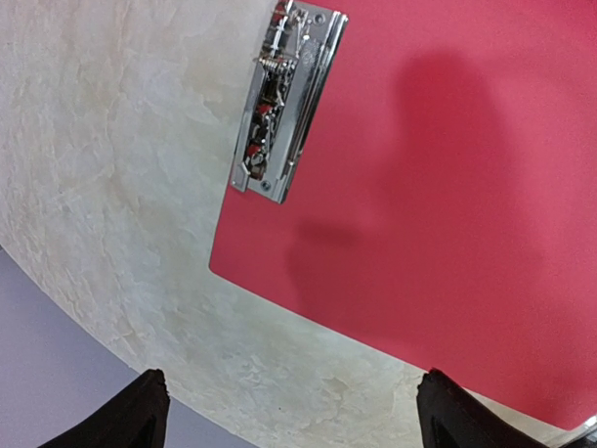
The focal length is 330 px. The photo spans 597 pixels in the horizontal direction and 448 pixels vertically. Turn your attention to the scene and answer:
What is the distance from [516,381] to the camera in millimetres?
176

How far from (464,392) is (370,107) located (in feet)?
0.38

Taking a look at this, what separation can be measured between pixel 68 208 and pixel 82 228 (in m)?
0.02

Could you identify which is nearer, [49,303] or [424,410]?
[424,410]

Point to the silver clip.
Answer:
(286,99)

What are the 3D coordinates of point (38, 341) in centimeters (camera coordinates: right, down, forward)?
(-34.4, 15.8, 33.0)

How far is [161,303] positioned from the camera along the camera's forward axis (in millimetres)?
248

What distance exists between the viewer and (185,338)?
260 millimetres

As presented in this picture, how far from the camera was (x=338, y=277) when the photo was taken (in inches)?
7.22

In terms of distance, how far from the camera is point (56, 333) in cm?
35.2

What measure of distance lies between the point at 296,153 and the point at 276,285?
0.277 ft

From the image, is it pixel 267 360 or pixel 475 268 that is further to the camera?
pixel 267 360

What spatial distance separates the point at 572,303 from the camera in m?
0.14

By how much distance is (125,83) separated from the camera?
0.17 meters

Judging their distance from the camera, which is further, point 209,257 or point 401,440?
point 401,440

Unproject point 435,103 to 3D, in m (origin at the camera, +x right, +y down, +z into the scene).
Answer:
(0.058, -0.051, 0.127)

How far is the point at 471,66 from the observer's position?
4.51 inches

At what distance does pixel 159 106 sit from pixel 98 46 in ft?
0.22
